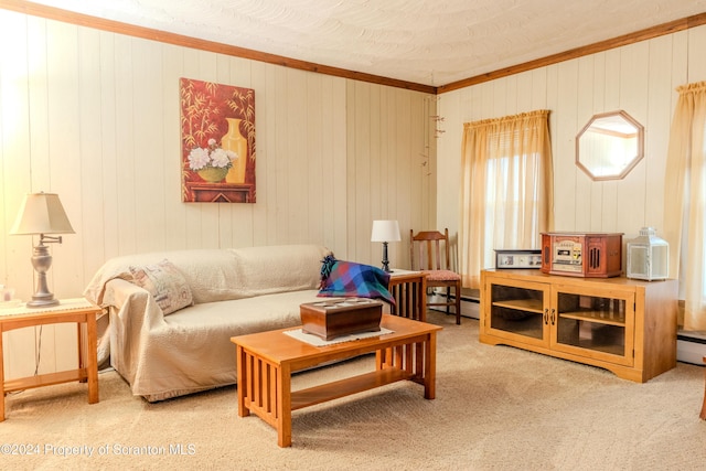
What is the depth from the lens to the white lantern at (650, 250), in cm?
342.8
